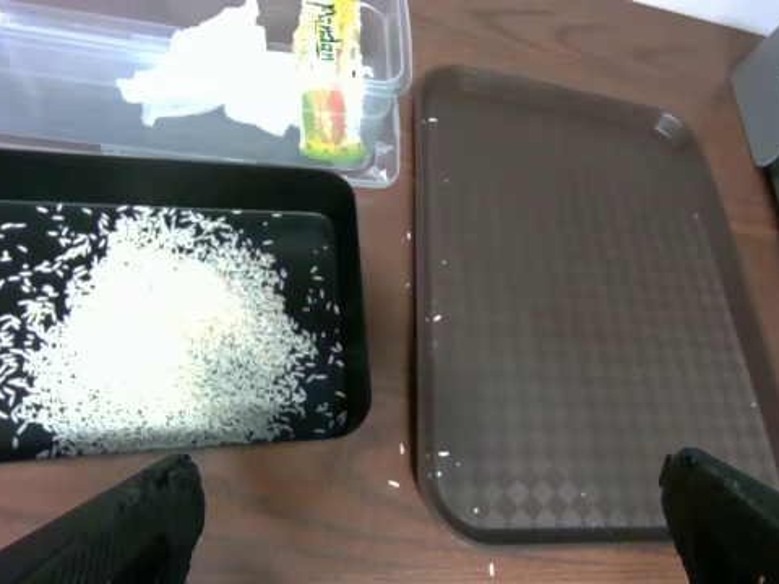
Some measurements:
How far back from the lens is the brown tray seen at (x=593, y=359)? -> 0.401m
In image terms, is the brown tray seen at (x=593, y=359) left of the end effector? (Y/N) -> N
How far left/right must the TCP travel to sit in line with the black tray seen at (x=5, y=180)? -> 0.268m left
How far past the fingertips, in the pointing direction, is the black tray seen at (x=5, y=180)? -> 0.256m
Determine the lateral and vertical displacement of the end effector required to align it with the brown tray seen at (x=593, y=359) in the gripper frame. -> 0.125m right and 0.149m down
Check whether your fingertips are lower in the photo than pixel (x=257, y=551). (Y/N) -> N
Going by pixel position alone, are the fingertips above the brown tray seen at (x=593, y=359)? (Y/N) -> N
